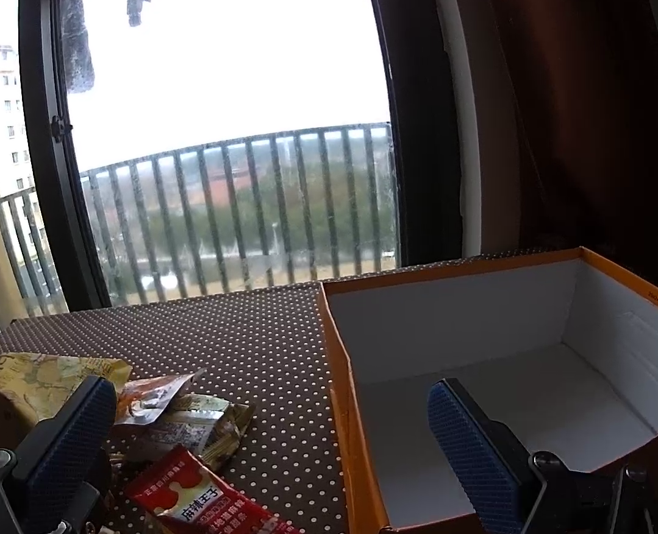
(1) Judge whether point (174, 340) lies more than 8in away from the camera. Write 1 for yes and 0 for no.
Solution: 1
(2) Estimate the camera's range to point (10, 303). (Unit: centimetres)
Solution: Its depth is about 199.7cm.
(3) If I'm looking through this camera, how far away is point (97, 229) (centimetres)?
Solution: I'd estimate 73.0cm.
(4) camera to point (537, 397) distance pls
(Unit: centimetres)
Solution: 30.6cm or so.
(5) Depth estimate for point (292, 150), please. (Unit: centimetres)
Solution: It's 76.5cm away.
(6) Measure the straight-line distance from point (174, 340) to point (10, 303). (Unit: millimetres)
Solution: About 2543mm.
